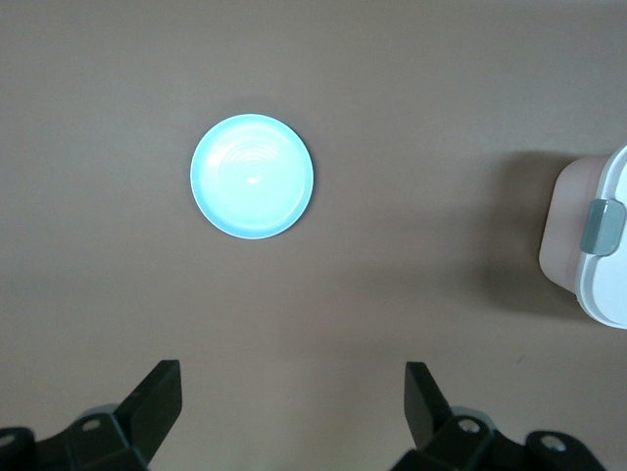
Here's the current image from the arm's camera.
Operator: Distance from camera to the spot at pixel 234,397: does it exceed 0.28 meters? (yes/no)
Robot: Yes.
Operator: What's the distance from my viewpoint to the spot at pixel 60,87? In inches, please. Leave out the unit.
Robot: 22.4
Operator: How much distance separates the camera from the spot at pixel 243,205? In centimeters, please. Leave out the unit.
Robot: 58.8
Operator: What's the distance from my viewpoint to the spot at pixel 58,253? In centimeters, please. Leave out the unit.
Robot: 60.9
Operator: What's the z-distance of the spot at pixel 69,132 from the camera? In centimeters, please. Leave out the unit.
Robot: 57.9
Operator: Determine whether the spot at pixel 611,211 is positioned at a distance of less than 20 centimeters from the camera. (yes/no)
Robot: No.
